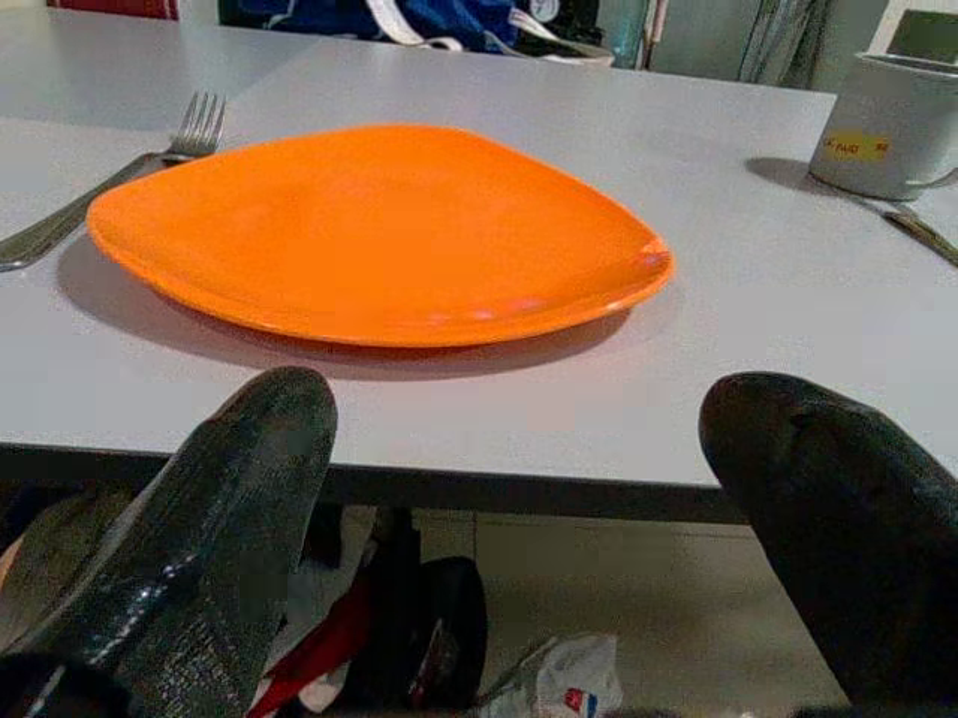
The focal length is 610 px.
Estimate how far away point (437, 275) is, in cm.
24.9
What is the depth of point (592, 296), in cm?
22.7
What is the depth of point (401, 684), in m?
0.656
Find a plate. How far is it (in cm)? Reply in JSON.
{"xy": [382, 225], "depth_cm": 28.5}
